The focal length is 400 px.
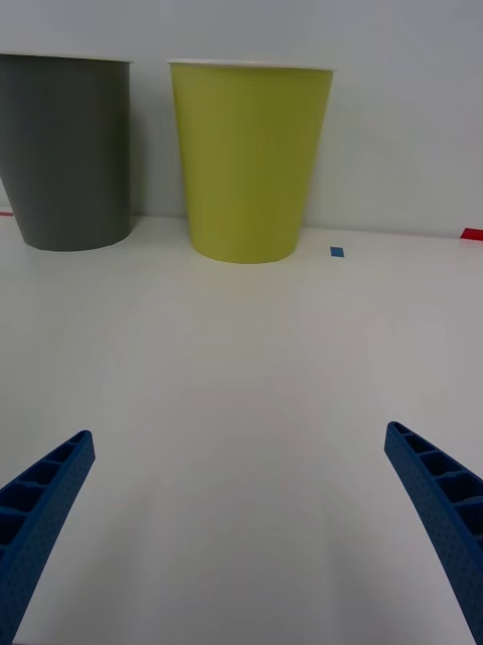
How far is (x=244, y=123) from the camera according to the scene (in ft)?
1.435

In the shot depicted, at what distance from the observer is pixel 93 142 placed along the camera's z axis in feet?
1.610

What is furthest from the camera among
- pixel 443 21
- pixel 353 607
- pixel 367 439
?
pixel 443 21

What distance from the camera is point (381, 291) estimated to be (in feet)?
1.610

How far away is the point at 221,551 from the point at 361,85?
61.9cm

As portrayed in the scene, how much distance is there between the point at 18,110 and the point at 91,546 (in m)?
0.464

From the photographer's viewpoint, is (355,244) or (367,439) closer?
(367,439)

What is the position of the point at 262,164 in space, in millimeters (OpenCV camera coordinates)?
(26, -188, 467)

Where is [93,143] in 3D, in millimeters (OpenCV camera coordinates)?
(-184, -225, 492)

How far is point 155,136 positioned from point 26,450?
53.4 cm

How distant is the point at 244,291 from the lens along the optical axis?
474 mm

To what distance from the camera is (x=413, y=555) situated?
21.7cm

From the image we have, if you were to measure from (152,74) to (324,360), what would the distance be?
50.4 cm

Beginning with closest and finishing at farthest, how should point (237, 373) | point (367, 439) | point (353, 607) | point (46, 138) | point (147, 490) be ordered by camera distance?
point (353, 607)
point (147, 490)
point (367, 439)
point (237, 373)
point (46, 138)

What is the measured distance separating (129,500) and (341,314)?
11.53 inches

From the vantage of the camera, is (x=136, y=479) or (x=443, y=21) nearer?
(x=136, y=479)

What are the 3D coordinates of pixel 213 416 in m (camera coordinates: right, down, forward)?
(-0.020, 0.070, 0.298)

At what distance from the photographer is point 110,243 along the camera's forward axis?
58.1cm

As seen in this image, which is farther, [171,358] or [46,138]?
[46,138]

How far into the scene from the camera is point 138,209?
2.307 feet

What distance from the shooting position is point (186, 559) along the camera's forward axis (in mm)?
210

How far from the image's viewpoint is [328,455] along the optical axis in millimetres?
273

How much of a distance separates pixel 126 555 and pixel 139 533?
1.3 centimetres
